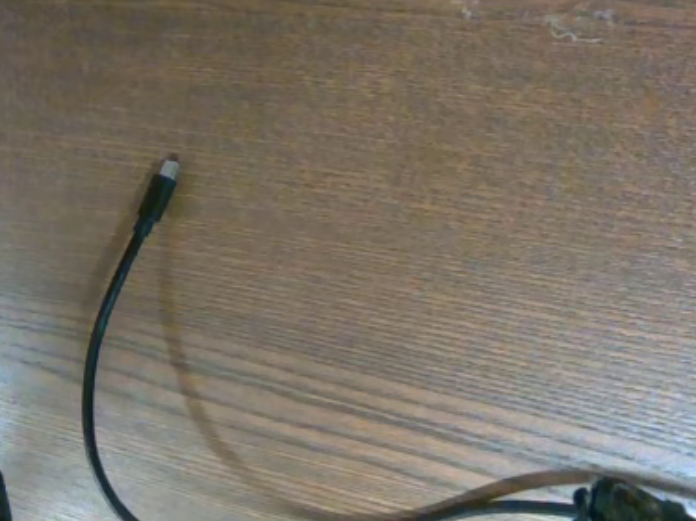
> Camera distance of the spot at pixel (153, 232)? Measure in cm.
24.5
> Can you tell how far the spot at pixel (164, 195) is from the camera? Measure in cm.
23.7
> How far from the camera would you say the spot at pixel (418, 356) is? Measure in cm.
22.9
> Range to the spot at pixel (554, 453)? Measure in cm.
22.3
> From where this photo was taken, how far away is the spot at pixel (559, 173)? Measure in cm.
21.3
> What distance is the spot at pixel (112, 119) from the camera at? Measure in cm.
24.4
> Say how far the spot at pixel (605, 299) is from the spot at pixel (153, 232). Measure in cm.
17.4
